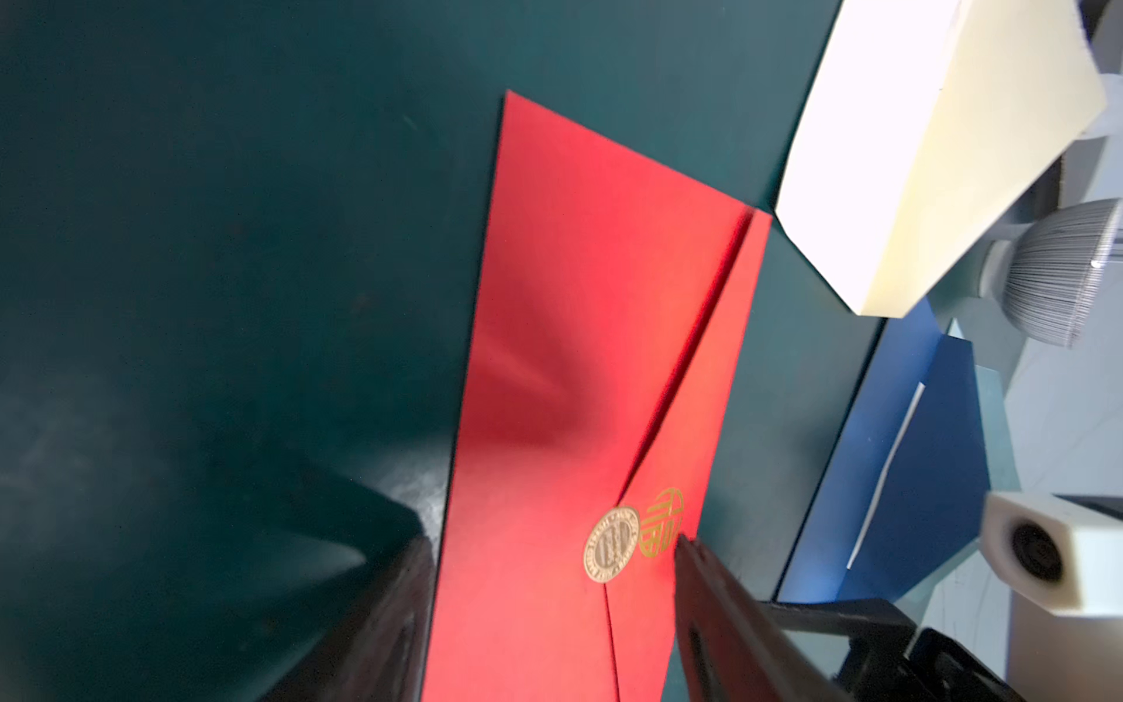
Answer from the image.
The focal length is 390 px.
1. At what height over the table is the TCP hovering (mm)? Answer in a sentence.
To bring its tips level with the table, the hand must descend 18 millimetres.
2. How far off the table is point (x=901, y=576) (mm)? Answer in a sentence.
Relative to the table, the height of point (x=901, y=576) is 31 millimetres.
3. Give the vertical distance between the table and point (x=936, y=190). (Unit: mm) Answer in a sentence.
Point (x=936, y=190) is 15 millimetres above the table.
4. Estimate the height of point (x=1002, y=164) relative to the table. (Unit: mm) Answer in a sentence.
Point (x=1002, y=164) is 35 millimetres above the table.
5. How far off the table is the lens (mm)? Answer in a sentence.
The camera is 84 millimetres above the table.
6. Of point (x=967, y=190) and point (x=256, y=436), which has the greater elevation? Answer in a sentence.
The one that's higher is point (x=967, y=190).
